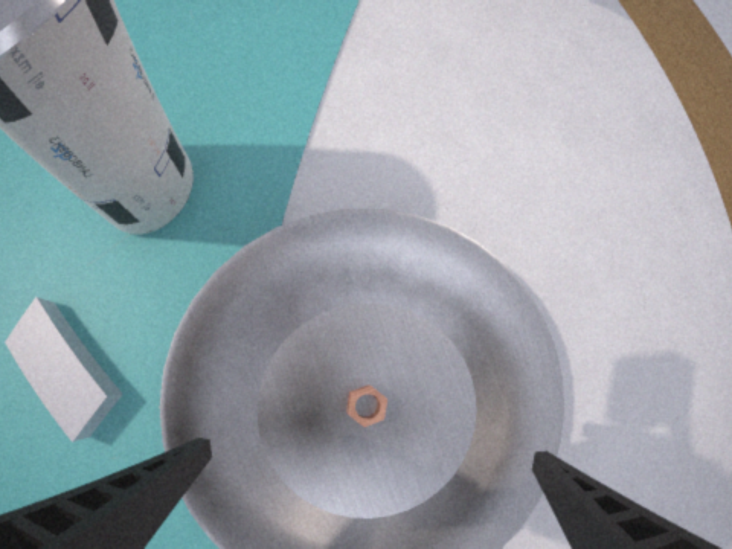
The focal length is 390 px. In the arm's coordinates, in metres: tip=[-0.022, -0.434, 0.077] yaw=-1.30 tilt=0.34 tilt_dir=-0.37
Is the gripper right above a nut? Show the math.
Nut: at (371, 417)
Going straight down, the gripper lands at: (347, 428)
Error right in the image: about 0.009 m
Error up in the image: about 0.007 m
Image right, in the arm's axes = (cos(yaw), sin(yaw)) = (cos(-1.30), sin(-1.30)) = (0.267, -0.964)
Image up, in the arm's axes = (-sin(yaw), cos(yaw)) = (0.964, 0.267)
Move = error right * image right + error up * image up = 0.009 * (0.267, -0.964) + 0.007 * (0.964, 0.267) = (0.009, -0.007) m
New position = tip + move = (-0.022, -0.434) + (0.009, -0.007) = (-0.013, -0.441) m
Distance to move = sqrt(0.009^2 + (-0.007)^2) = 0.011 m
Lined up (within 0.02 m)? 0.011 < 0.02, so yes
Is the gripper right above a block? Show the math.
Block: at (61, 369)
Going straight down, the gripper lands at: (347, 428)
Error right in the image: about -0.138 m
Error up in the image: about 0.014 m
Image right, in the arm's axes = (cos(yaw), sin(yaw)) = (cos(-1.30), sin(-1.30)) = (0.267, -0.964)
Image up, in the arm's axes = (-sin(yaw), cos(yaw)) = (0.964, 0.267)
Move = error right * image right + error up * image up = -0.138 * (0.267, -0.964) + 0.014 * (0.964, 0.267) = (-0.023, 0.137) m
New position = tip + move = (-0.022, -0.434) + (-0.023, 0.137) = (-0.045, -0.297) m
Distance to move = sqrt((-0.023)^2 + 0.137^2) = 0.139 m
Lined up (within 0.02 m)? 0.139 >= 0.02, so no
